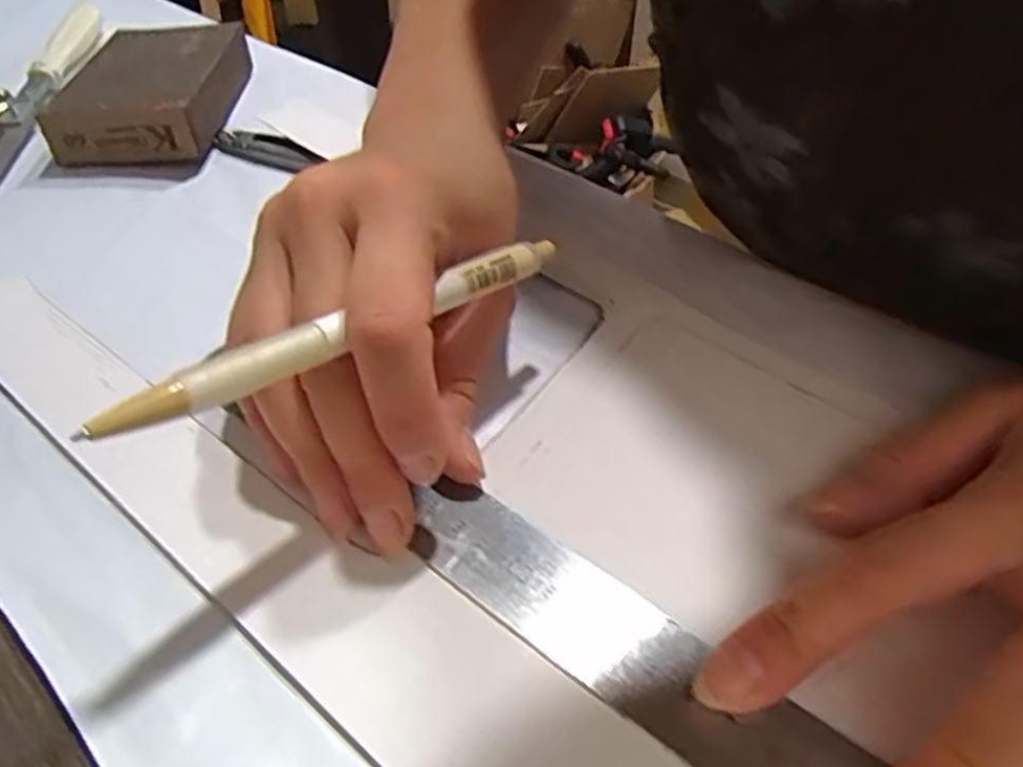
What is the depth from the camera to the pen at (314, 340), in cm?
19.8
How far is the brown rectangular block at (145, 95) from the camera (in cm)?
38.0
